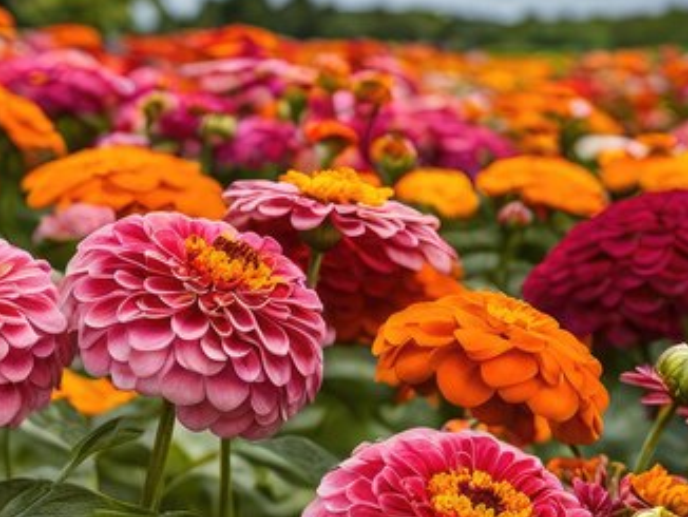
The physical length of the orange zinnia flower @ column 497, row 366 comes to roughly 8 centimetres.
The range from the camera to the orange zinnia flower @ column 497, row 366 is 64 centimetres.
